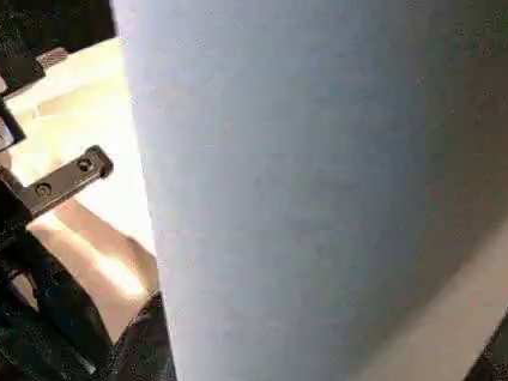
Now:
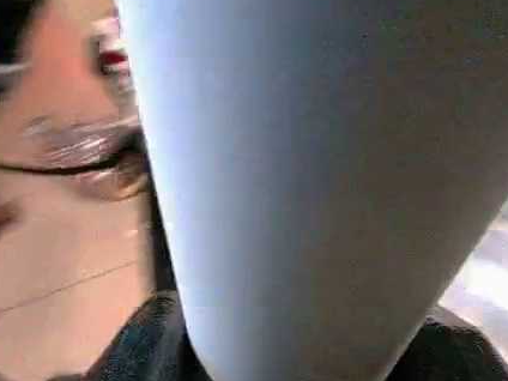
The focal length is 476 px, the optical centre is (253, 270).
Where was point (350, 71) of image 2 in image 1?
moved
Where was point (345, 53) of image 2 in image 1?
moved
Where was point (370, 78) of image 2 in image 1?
moved
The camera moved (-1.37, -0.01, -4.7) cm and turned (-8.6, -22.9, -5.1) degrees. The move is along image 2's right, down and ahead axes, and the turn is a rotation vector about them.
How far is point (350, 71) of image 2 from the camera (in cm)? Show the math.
Same point in image 1: it moved, so can't triangulate
Estimated depth: about 3.7 cm
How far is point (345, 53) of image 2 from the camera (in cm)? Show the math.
Same point in image 1: it moved, so can't triangulate
Estimated depth: about 3.6 cm
